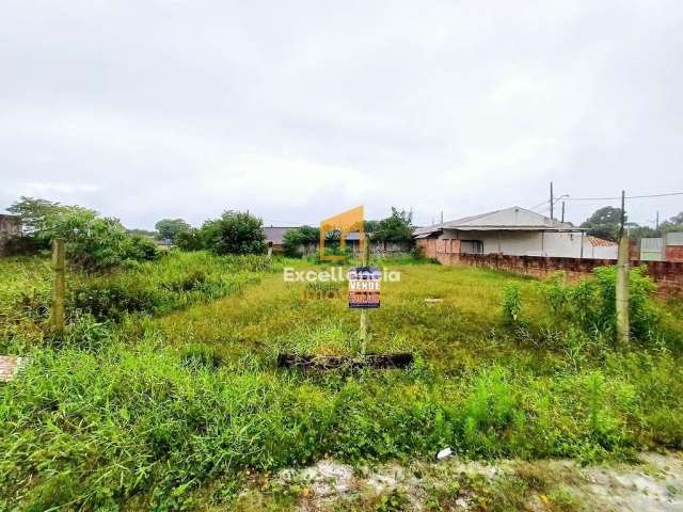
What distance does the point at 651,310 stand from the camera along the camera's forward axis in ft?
10.9

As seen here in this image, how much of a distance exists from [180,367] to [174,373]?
0.27 metres

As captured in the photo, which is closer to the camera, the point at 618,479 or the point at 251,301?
the point at 618,479

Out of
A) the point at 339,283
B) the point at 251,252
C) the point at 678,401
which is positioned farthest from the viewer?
the point at 251,252

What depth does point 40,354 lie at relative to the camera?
8.50 feet

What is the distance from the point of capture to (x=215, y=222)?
14445 millimetres

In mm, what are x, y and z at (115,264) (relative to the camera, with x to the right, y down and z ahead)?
(-4478, 159, 5957)

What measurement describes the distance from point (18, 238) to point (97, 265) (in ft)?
17.4

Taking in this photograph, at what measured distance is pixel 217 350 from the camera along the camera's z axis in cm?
322

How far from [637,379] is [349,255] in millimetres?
13487

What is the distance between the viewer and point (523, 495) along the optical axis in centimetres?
151

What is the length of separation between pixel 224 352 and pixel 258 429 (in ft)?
4.79

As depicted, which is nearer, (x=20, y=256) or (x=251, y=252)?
(x=20, y=256)

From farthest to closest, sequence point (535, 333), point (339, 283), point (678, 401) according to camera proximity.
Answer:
point (339, 283), point (535, 333), point (678, 401)

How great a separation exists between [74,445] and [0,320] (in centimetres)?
276

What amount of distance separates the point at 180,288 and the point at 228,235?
27.3ft

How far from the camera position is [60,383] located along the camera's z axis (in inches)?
90.4

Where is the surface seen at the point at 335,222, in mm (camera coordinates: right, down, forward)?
(-292, -1675, 14961)

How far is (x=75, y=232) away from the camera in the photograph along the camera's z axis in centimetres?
550

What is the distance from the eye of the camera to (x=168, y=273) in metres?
7.07

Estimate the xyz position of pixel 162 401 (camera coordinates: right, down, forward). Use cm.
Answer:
(-126, 102, 211)

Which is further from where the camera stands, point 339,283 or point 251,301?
point 339,283

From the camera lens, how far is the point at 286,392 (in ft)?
7.62
